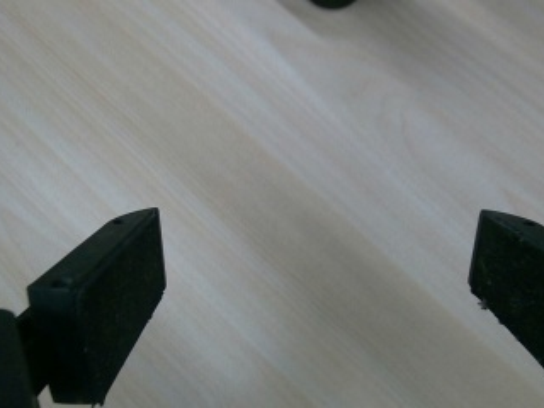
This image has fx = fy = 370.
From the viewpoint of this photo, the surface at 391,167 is 7.9 in away.
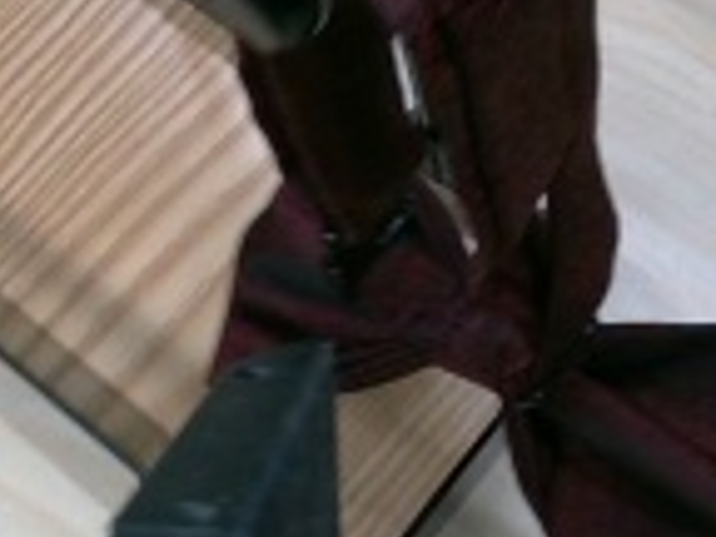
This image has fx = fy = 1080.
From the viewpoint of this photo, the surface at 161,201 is 10.8 in away.
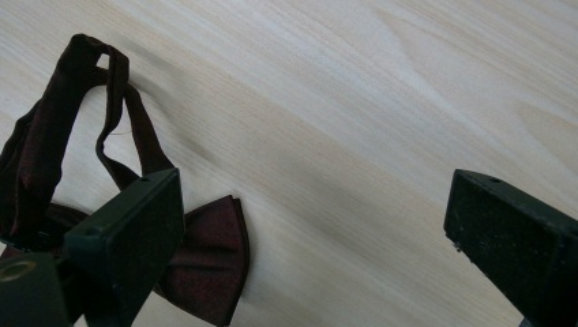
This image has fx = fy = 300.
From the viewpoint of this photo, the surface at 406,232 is 6.1 in away.
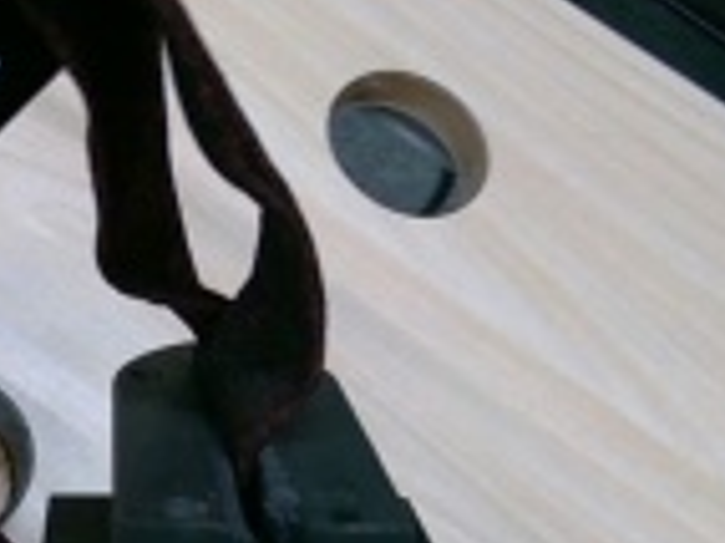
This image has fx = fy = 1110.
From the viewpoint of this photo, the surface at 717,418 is 13.1 in away.
